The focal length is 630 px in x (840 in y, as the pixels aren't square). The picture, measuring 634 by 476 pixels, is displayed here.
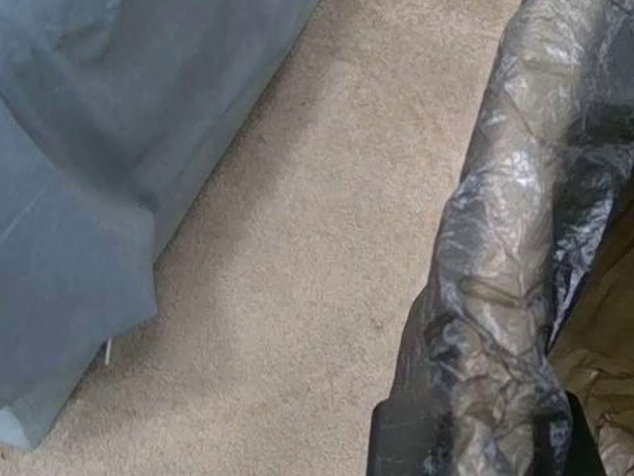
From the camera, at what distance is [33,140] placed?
42.1cm

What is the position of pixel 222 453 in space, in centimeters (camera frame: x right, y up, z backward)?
(-8.5, -14.7, -58.3)

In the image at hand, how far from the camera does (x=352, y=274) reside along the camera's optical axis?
0.69 metres

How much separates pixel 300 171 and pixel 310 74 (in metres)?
0.14

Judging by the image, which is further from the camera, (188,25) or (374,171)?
(374,171)

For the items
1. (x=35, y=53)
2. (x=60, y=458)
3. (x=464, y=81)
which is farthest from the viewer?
(x=464, y=81)

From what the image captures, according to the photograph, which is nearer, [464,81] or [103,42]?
[103,42]

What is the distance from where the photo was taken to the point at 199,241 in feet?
2.37

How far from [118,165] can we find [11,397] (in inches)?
5.86

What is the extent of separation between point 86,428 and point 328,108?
0.41 metres

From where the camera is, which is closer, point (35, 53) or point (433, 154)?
point (35, 53)

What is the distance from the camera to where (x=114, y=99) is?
1.631 ft

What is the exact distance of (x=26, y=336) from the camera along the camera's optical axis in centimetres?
46.0

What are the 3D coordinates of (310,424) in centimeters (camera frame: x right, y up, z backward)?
(-0.5, -13.1, -59.2)

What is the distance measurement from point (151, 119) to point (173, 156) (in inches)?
1.77

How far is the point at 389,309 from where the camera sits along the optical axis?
66.1cm

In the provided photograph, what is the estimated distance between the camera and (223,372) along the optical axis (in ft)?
2.06

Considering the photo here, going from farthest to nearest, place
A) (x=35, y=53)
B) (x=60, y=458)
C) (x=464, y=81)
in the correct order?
(x=464, y=81), (x=60, y=458), (x=35, y=53)

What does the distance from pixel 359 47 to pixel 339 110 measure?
0.11 m

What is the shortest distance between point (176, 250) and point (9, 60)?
31.3 centimetres

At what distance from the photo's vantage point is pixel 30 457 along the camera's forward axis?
59.3 centimetres

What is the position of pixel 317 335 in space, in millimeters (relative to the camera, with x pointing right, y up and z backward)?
(1, -75, -647)

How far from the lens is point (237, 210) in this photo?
74.5 cm
